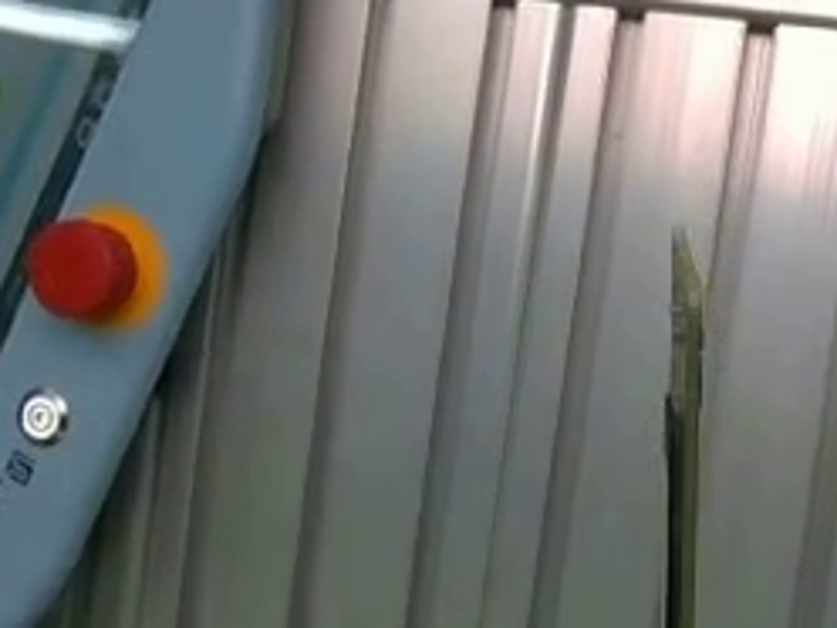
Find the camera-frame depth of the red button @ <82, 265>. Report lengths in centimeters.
37.9cm
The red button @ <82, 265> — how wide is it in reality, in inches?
1.2in
